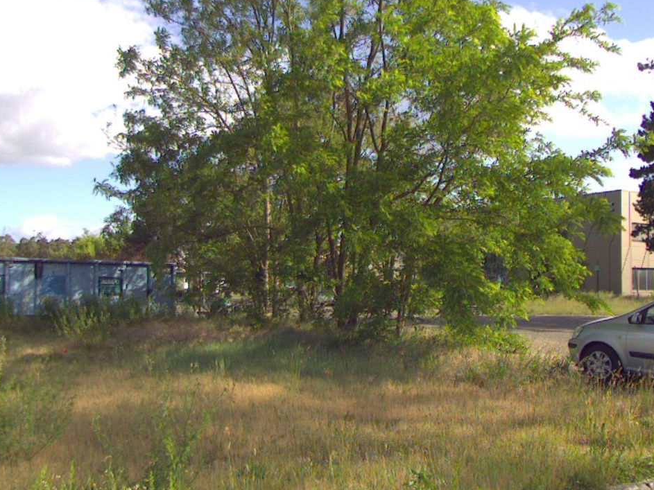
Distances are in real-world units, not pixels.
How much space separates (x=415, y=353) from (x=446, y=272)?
1.49 m

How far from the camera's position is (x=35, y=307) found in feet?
52.1

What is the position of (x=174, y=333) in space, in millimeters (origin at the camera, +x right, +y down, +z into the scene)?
(-2996, 1660, 13117)

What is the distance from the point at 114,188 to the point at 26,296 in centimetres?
342

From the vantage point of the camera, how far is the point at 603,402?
291 inches

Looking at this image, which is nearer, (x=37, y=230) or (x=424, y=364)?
(x=424, y=364)

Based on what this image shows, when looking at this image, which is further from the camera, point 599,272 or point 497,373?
point 599,272

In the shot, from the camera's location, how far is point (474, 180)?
1035 centimetres

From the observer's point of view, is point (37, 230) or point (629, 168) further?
point (629, 168)

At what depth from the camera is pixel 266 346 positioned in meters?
11.4

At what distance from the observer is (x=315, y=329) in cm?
1242

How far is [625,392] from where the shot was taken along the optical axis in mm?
8204

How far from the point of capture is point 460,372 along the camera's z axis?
32.5ft

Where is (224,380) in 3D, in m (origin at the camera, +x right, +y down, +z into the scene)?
(-1.37, 1.71, 8.86)

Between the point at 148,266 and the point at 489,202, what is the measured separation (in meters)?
7.73

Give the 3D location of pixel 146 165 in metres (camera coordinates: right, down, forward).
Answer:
(-3.94, -1.66, 14.72)

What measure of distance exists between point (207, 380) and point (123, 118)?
9972 mm

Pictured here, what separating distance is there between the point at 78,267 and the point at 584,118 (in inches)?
488

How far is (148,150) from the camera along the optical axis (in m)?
14.8

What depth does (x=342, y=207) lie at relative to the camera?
11.2 m

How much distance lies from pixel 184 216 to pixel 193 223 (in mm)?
254

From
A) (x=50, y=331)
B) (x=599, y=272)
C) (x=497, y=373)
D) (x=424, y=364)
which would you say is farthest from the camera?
(x=599, y=272)

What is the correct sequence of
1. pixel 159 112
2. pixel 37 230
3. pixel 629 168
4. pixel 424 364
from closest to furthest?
pixel 424 364 < pixel 159 112 < pixel 37 230 < pixel 629 168
